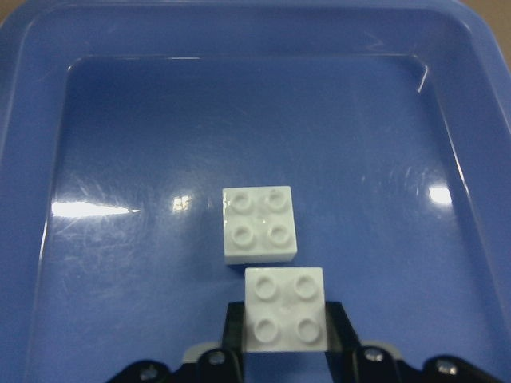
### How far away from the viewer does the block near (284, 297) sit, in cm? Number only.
14.6

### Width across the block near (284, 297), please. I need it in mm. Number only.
31

